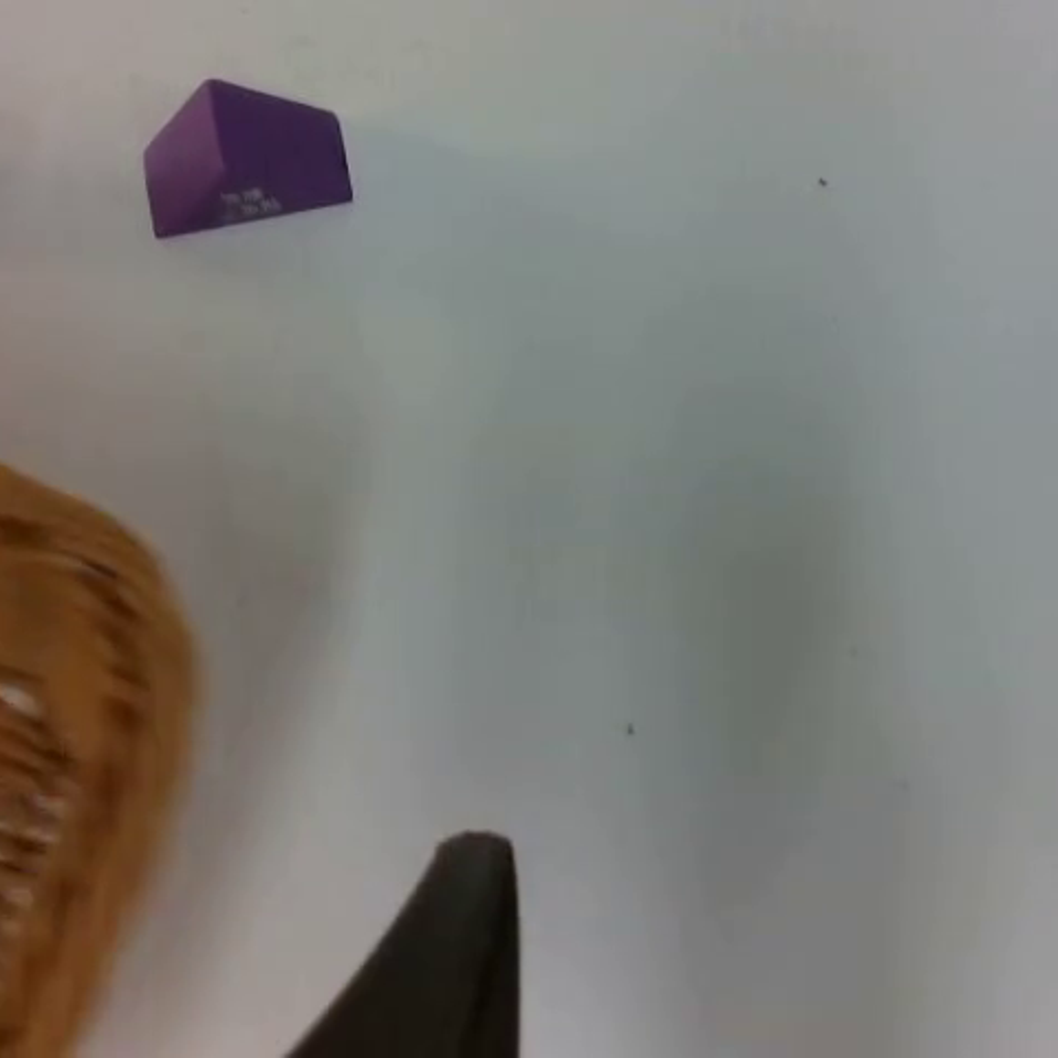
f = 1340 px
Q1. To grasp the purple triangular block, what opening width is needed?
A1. 3.8 cm wide.

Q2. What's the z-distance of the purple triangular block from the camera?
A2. About 37.0 cm.

